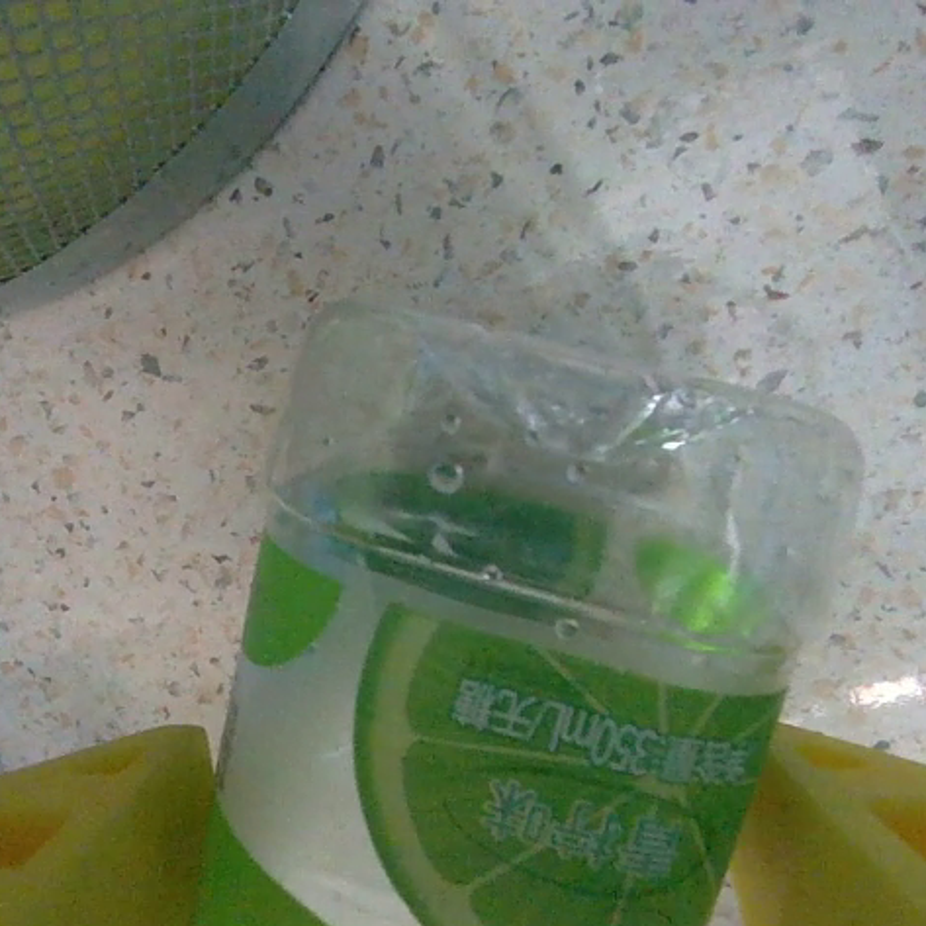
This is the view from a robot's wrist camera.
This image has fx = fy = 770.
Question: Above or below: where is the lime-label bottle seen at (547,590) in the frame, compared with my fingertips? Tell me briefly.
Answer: In the frame, the lime-label bottle seen at (547,590) is above the fingertips.

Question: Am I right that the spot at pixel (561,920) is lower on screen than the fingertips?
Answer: Yes.

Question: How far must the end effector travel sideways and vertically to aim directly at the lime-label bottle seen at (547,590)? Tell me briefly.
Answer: About 0.7 centimeters right and 3.6 centimeters up.

